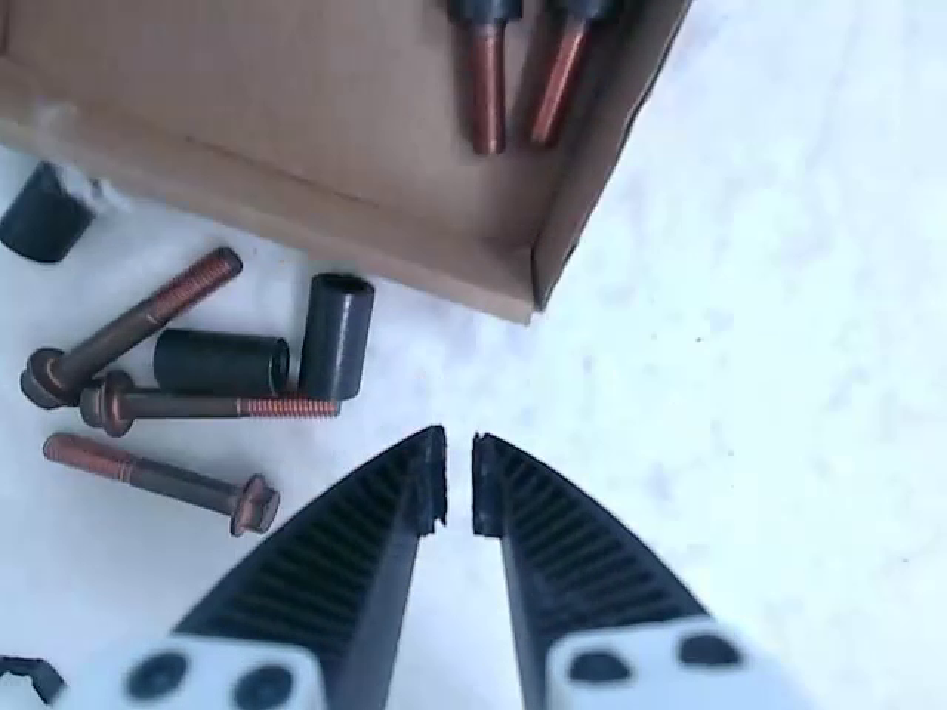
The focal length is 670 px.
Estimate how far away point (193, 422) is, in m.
0.208
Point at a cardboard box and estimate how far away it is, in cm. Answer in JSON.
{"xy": [298, 122], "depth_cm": 17.0}
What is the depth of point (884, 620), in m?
0.232
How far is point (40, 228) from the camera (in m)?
0.173
